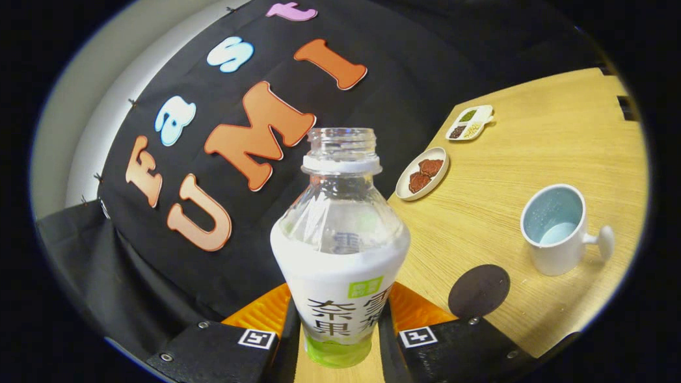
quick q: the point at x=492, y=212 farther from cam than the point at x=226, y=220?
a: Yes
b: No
b
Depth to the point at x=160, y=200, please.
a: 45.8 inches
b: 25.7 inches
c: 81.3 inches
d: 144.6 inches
b
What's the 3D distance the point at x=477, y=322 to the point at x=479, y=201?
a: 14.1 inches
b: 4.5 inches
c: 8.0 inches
a
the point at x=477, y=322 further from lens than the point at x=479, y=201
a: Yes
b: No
b
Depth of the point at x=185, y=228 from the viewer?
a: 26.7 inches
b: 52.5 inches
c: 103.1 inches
a
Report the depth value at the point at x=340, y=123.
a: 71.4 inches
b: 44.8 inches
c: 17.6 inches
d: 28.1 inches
d
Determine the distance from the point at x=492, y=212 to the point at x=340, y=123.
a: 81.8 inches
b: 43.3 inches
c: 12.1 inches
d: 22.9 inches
d
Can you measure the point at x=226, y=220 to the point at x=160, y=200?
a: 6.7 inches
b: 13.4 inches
b
